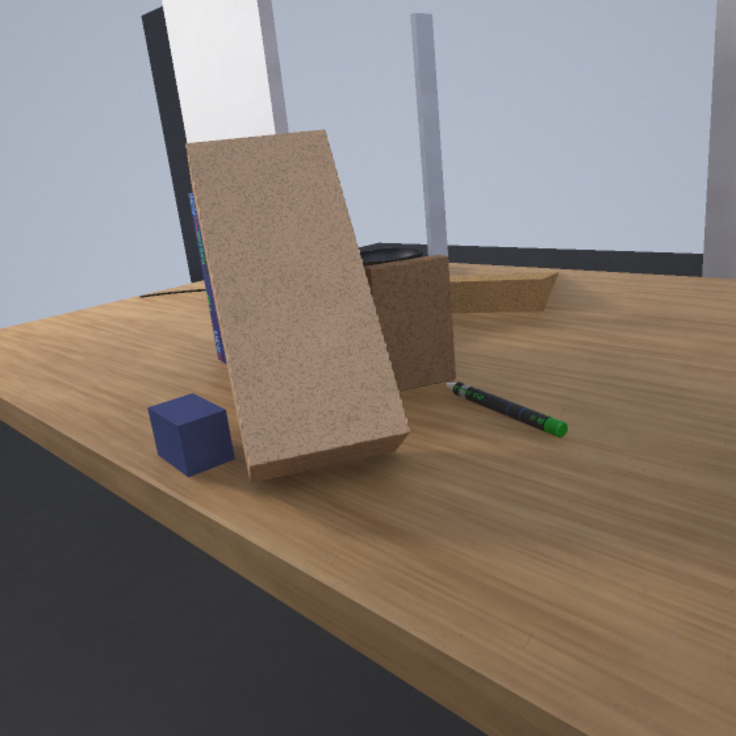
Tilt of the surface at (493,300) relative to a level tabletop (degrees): 90
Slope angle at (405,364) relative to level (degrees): 90
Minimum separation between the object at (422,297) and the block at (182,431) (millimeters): 125
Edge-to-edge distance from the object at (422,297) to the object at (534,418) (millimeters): 13
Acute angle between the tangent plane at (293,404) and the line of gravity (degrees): 37
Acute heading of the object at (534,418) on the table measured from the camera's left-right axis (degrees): 59
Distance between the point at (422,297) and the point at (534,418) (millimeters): 125
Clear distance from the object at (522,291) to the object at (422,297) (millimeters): 187
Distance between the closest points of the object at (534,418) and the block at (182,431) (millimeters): 157
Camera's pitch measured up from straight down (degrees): 72
